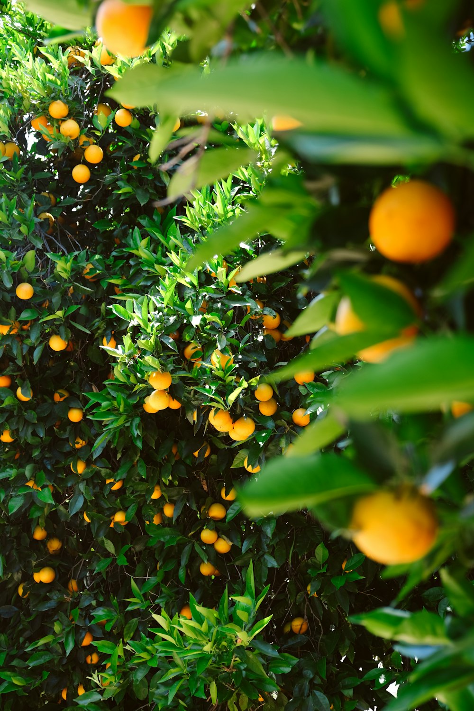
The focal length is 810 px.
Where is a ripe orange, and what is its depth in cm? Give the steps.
Pixel: (358, 325)
Endpoints: (340, 335), (415, 298)
Span in the image = √((415 − 340)² + (335 − 298)²) = 84 px
Actual span ≈ 7.2 cm
Depth = focal length × actual span ÷ span in the image = 810 × 7.2 ÷ 84 = 69.4 cm
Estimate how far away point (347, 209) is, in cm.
74.8
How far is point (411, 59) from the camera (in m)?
0.475
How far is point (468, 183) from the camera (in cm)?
69.0
